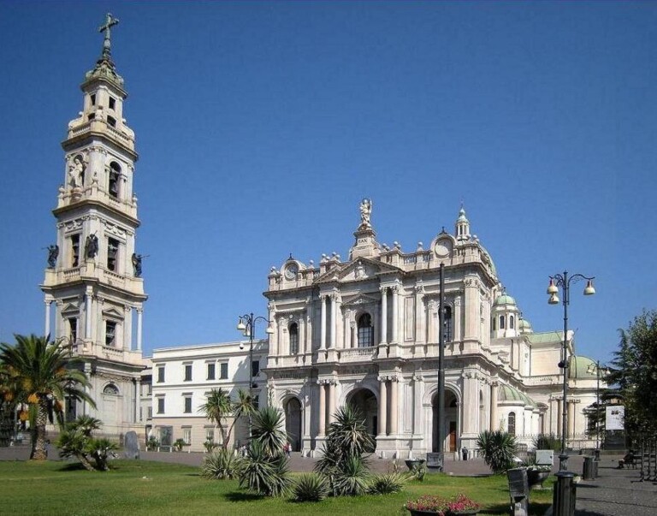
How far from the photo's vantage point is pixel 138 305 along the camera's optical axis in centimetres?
5766

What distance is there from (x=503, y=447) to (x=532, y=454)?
1015cm

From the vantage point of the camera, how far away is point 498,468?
30719 mm

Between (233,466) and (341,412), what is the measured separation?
496 centimetres

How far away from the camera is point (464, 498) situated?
1486 centimetres

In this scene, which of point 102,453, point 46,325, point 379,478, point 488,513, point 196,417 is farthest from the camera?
point 196,417

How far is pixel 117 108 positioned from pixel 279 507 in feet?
156

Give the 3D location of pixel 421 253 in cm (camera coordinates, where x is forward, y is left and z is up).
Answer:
(5650, -723, 33)

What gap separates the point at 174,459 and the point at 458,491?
26.3 meters

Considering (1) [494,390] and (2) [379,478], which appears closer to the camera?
(2) [379,478]

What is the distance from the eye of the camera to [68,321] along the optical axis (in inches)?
2172

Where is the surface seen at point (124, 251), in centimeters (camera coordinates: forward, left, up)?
(5753, 1618, 54)

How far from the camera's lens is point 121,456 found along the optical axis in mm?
43125

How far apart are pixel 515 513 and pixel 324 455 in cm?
893

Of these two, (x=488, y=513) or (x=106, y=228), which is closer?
(x=488, y=513)

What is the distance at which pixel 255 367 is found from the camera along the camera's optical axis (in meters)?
72.0

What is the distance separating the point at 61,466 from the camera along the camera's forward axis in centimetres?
3372

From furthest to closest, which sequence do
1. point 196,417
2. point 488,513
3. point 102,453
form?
point 196,417
point 102,453
point 488,513

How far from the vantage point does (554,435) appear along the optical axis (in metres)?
75.8

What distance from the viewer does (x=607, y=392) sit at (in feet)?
184

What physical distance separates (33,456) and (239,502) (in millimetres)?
22842

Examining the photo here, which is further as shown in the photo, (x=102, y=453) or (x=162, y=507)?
(x=102, y=453)

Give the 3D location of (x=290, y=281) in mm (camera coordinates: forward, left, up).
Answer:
(63406, 3327, -2019)
